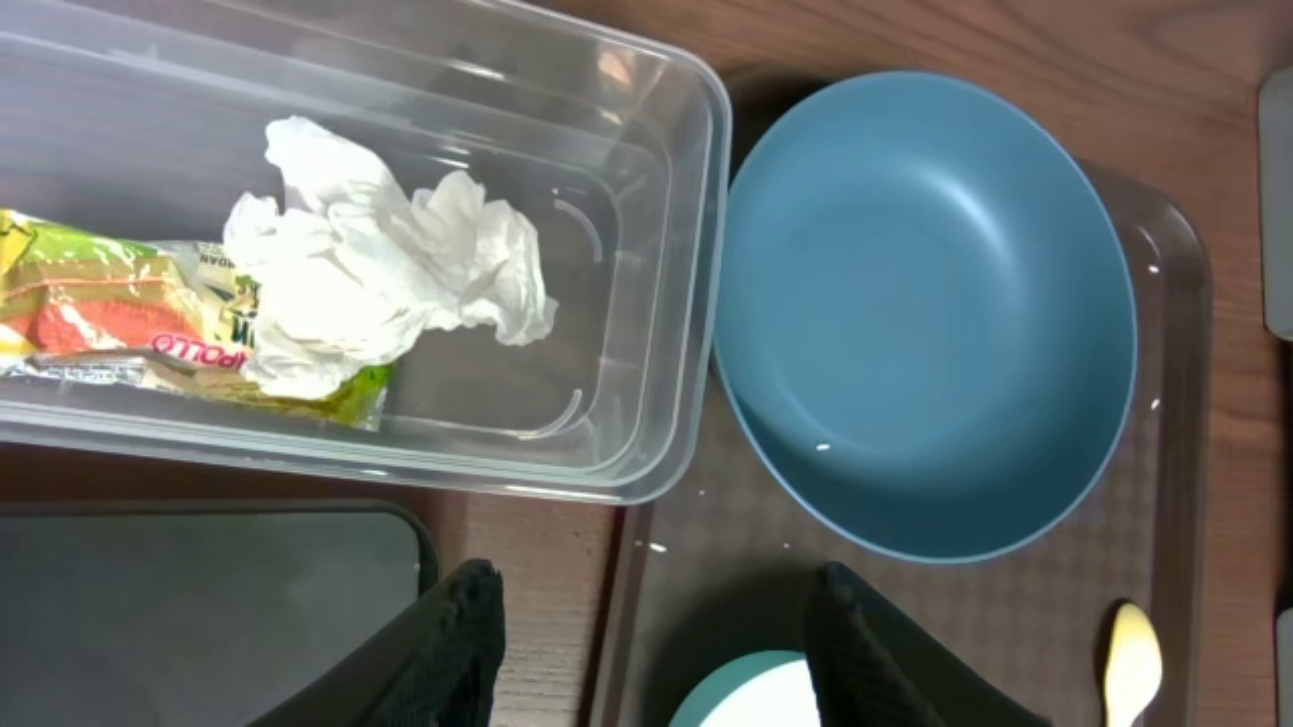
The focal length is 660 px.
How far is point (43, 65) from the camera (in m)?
0.24
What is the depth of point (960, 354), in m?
0.32
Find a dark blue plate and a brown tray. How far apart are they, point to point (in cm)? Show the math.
Dark blue plate: at (926, 340), depth: about 31.6 cm
Brown tray: at (724, 546), depth: about 28.3 cm
Offset across the image: about 13.5 cm
Depth offset = 31.6 - 28.3 = 3.3 cm
Distance = sqrt(offset across the image^2 + depth offset^2) = sqrt(13.5^2 + 3.3^2) = 13.9 cm
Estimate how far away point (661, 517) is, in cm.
27.7
